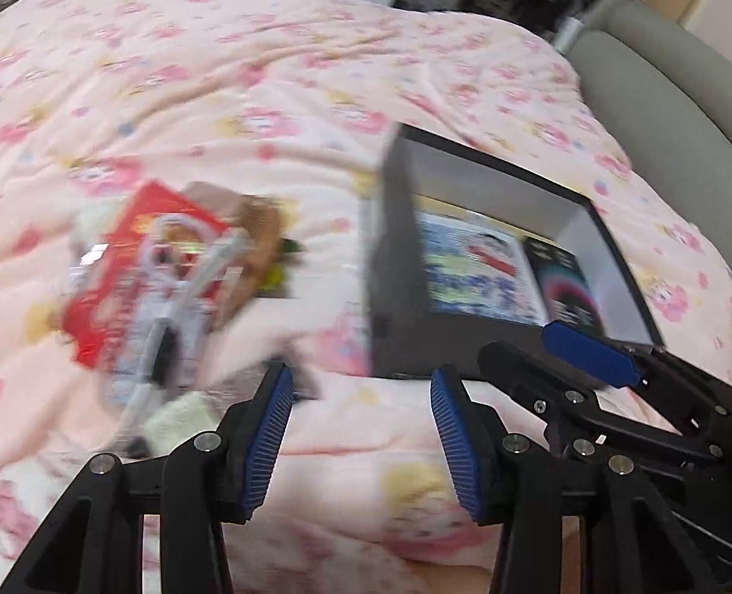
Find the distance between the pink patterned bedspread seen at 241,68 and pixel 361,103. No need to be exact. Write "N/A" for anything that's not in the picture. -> From the pink patterned bedspread seen at 241,68 to pixel 361,103 it is 193 mm.
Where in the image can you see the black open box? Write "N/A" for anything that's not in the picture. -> 397,248
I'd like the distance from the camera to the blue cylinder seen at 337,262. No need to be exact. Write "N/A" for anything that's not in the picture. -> N/A
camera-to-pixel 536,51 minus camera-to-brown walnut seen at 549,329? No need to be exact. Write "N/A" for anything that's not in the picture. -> N/A
